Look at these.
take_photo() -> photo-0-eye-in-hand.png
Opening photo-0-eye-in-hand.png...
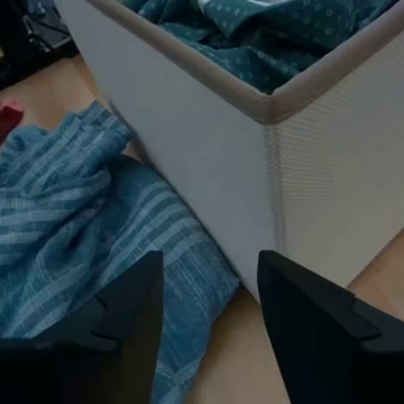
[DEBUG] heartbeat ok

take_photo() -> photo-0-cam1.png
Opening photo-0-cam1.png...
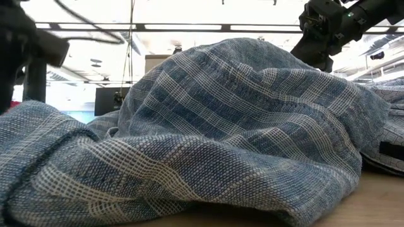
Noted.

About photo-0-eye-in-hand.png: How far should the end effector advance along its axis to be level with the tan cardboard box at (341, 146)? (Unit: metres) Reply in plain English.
Moving straight along its axis, the tool tip reaches the level of the tan cardboard box at (341, 146) after 0.037 m.
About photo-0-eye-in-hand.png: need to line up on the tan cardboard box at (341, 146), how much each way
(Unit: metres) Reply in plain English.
Centering the claw on the tan cardboard box at (341, 146) means moving it 0.050 m to the right and 0.029 m up.
